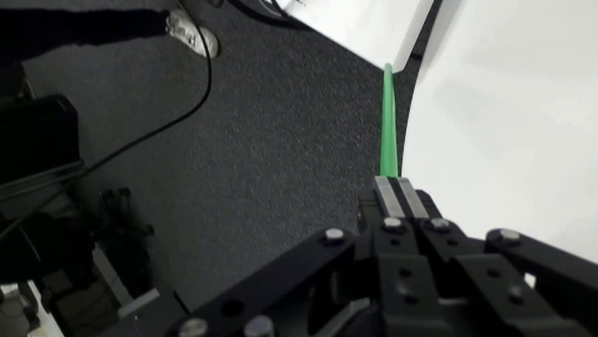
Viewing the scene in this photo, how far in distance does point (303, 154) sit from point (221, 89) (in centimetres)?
51.0

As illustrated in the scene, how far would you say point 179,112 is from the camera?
6.954 feet

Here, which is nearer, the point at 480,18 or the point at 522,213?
the point at 480,18

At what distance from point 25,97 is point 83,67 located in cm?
128.4

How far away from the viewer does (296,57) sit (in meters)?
1.464

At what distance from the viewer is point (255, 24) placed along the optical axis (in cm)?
153.7

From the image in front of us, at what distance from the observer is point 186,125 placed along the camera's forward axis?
213.8 centimetres

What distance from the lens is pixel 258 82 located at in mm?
1643

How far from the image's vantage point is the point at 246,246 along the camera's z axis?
215.5 centimetres

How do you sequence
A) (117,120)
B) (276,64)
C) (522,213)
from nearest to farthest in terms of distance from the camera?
(522,213), (276,64), (117,120)

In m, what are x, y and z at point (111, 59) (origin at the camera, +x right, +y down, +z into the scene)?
(-1.109, -0.643, 2.429)

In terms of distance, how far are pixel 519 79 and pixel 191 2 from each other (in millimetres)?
1666

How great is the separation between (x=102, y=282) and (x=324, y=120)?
3014 mm

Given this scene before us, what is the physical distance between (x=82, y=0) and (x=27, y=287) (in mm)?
1845

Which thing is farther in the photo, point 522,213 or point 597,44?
point 522,213

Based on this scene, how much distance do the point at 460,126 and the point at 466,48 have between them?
0.074 meters

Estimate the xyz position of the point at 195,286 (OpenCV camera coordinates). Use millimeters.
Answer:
(-682, 776, 2755)

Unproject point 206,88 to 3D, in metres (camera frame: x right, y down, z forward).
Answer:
(-0.427, -0.371, 1.891)

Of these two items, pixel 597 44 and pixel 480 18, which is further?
pixel 480 18

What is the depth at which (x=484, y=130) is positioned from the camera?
37.7 cm

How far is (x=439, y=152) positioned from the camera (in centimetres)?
41.6

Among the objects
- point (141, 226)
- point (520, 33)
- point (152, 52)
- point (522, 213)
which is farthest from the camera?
point (141, 226)

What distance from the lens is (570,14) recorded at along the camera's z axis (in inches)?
11.84
